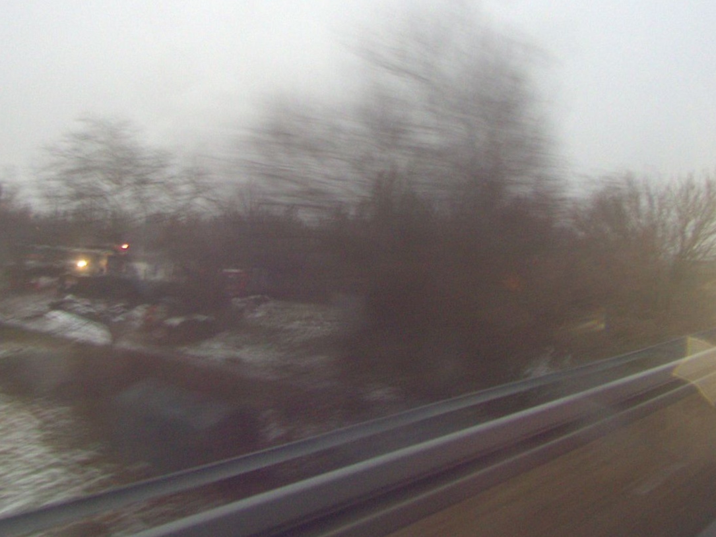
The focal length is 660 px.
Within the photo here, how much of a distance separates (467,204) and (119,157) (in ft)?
95.0

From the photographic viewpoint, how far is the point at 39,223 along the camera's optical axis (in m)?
34.6

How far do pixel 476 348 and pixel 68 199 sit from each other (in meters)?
27.9

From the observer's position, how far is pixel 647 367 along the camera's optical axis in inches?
694

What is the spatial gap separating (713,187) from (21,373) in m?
33.6

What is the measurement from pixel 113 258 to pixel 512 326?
29.0m

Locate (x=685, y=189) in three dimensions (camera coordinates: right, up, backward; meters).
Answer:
(13.92, 3.35, -30.53)

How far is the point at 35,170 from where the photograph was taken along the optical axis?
113ft

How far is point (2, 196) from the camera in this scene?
34.6 metres

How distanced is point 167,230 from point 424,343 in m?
3.71

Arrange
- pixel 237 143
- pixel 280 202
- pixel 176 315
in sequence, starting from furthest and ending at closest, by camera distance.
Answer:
1. pixel 176 315
2. pixel 237 143
3. pixel 280 202

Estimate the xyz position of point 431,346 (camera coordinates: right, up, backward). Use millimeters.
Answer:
(904, -933, -8513)

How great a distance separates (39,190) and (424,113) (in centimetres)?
3125

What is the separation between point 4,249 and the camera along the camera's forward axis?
3135cm

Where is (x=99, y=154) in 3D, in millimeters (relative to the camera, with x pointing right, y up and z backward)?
(-12595, 5391, -30507)

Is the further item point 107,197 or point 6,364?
point 107,197

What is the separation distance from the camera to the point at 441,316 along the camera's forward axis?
7927 mm

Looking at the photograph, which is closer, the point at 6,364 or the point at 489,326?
the point at 489,326

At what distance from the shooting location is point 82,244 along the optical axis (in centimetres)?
2988

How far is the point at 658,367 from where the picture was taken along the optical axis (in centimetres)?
1729

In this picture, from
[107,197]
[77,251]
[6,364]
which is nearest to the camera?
[77,251]

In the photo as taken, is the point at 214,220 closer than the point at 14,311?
Yes

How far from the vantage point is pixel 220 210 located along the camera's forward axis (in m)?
8.52
